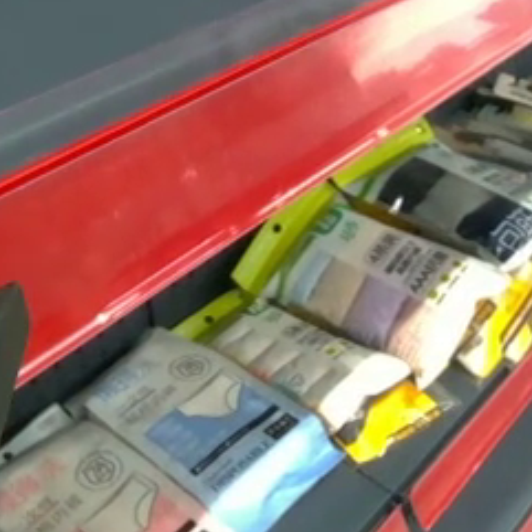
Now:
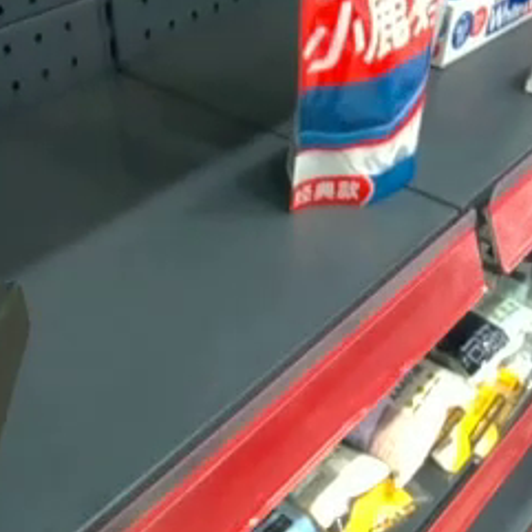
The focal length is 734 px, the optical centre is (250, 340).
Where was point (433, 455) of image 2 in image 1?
[459, 357]
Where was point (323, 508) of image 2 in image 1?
[334, 408]
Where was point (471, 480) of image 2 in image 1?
[502, 386]
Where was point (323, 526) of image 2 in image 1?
[333, 428]
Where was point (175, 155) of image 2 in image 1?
out of view
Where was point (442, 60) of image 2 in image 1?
out of view
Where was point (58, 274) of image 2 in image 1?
out of view
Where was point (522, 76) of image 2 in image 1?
out of view
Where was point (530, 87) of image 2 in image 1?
out of view
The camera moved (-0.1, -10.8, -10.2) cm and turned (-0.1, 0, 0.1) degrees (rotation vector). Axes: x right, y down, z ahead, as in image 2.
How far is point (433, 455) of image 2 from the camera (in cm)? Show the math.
Match in image 1: (459, 357)
Lens distortion: small
Corrected for the turn = (459, 357) rotated by (0.1, 0, -0.1) degrees = (459, 355)
Disparity in y = 355 − 455 = -100 px
Pixels from centre = 355 − 340 = 15 px
Depth = (focal length × move down − pixels from centre × move ahead) / disparity = (734 × (-10.8) − 15 × (-10.2)) / (-100) = (-7927.2 − (-153)) / (-100) = -7774.2 / (-100) = 77.7 cm
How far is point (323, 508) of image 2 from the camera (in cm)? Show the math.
Match in image 1: (334, 408)
Lens distortion: small
Corrected for the turn = (334, 408) rotated by (0.1, 0, -0.1) degrees = (334, 407)
Disparity in y = 407 − 508 = -101 px
Pixels from centre = 407 − 340 = 67 px
Depth = (focal length × move down − pixels from centre × move ahead) / disparity = (734 × (-10.8) − 67 × (-10.2)) / (-101) = (-7927.2 − (-683.4)) / (-101) = -7243.8 / (-101) = 71.7 cm
